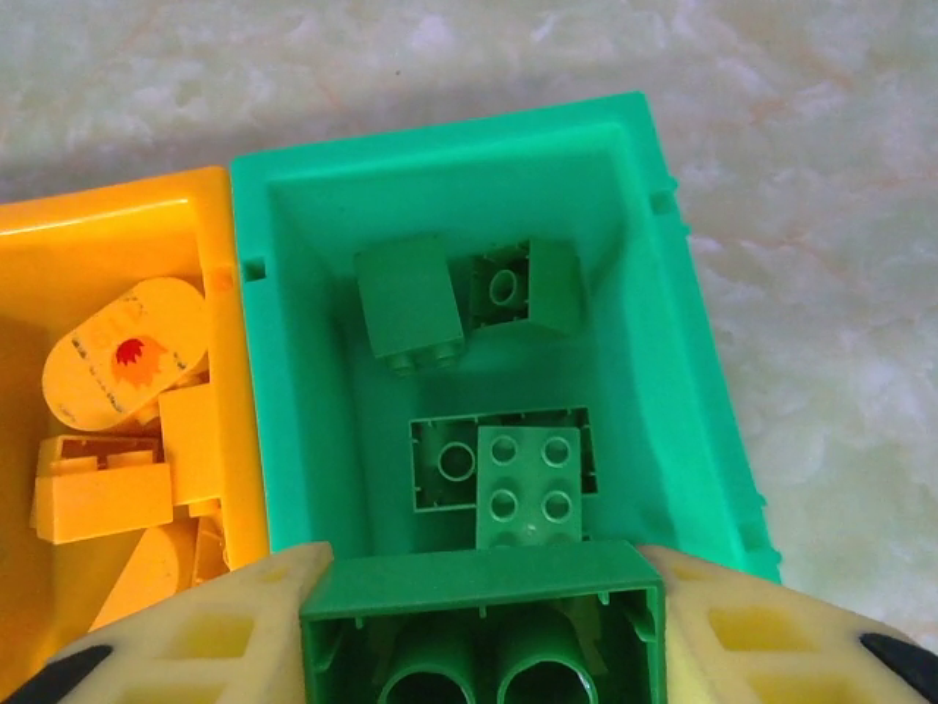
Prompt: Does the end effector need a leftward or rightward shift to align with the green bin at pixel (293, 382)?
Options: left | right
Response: left

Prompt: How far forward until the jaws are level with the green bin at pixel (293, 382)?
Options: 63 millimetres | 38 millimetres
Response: 63 millimetres

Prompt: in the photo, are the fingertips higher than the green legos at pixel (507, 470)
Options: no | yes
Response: no

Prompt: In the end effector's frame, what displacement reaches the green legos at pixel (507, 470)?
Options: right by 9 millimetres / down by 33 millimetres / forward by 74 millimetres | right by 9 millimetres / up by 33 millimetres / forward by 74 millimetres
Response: right by 9 millimetres / down by 33 millimetres / forward by 74 millimetres

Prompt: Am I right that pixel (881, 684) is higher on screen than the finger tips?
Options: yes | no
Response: no

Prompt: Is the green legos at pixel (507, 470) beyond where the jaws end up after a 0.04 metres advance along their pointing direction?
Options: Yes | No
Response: Yes

